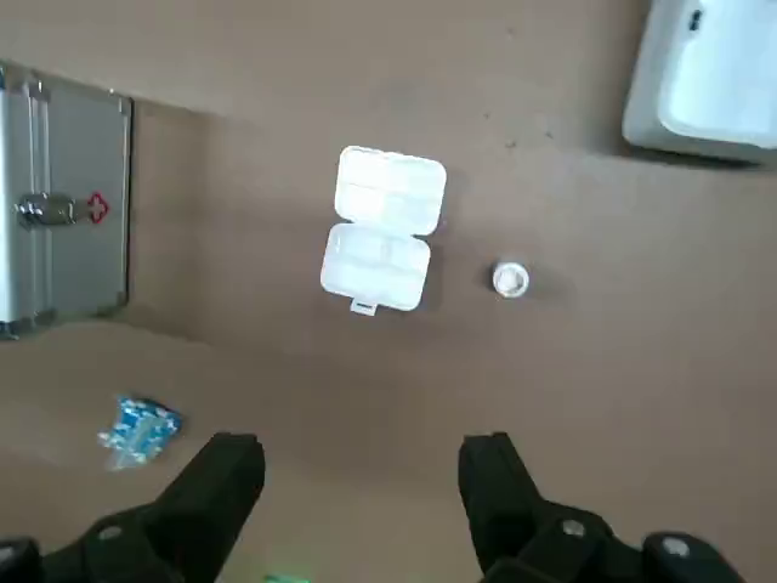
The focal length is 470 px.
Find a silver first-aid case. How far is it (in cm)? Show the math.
Location: (66, 132)
Endpoints: (66, 80), (66, 318)
Apparent span = 318 - 80 = 238 px
Actual span ≈ 23.6 cm
Depth = focal length * actual span / apparent span = 470 * 23.6 / 238 = 46.6 cm
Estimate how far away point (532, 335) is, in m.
0.494
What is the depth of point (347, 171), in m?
0.479
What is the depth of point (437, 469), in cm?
54.8
